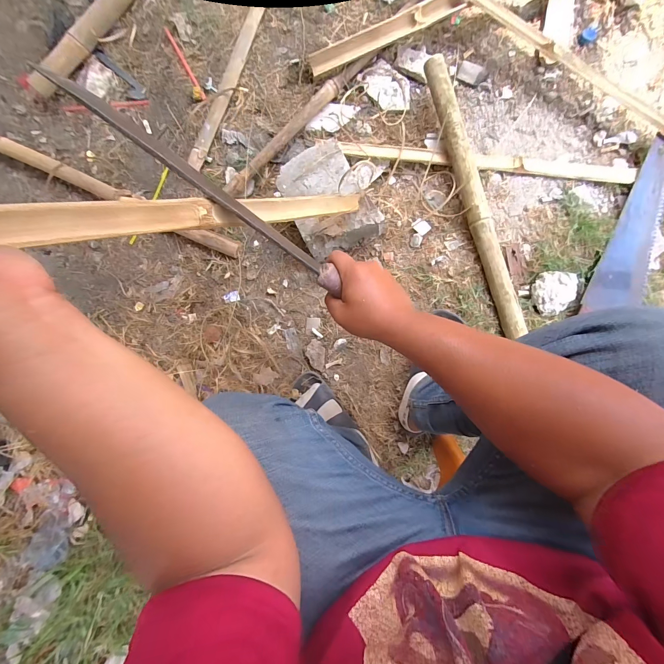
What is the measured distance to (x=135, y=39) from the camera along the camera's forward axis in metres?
0.723

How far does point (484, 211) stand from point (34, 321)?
663 millimetres

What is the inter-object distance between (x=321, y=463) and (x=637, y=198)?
76.2 centimetres

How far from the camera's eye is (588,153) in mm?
627

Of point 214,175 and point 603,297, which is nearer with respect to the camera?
point 603,297

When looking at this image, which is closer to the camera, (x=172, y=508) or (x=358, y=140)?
(x=172, y=508)

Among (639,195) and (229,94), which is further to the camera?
(229,94)

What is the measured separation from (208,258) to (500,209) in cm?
65.0

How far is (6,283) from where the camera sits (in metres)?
0.165

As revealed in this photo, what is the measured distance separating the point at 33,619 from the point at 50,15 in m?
1.369

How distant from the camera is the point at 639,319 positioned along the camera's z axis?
0.279 metres

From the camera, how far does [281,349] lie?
0.720m

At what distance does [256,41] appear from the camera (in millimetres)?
696

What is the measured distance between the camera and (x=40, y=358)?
17.7cm

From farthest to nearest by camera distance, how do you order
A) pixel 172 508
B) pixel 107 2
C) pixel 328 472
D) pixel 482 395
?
pixel 107 2 > pixel 328 472 > pixel 482 395 > pixel 172 508

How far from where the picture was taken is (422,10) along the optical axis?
0.617 m

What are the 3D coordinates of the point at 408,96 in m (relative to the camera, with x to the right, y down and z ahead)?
(0.166, -0.508, 0.669)

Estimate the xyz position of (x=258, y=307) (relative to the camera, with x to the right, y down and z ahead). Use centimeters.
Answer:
(-17.2, -5.6, 72.2)

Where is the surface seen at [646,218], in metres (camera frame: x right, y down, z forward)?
(0.601, -0.217, 0.591)

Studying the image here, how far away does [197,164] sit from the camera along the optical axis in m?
0.704

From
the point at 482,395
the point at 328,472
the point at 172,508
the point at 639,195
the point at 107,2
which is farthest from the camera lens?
the point at 107,2

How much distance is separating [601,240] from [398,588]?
0.703 m

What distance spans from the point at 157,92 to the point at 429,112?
630 mm
